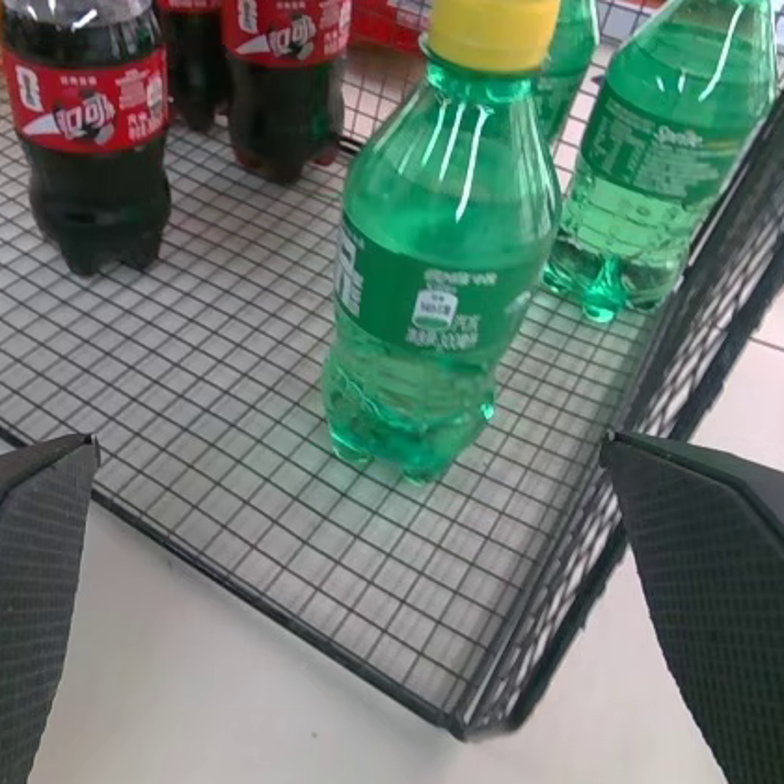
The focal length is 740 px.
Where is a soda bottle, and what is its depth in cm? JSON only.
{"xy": [285, 6], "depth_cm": 32.3}
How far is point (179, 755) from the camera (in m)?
0.20
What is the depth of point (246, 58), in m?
0.34
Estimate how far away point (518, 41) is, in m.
0.17
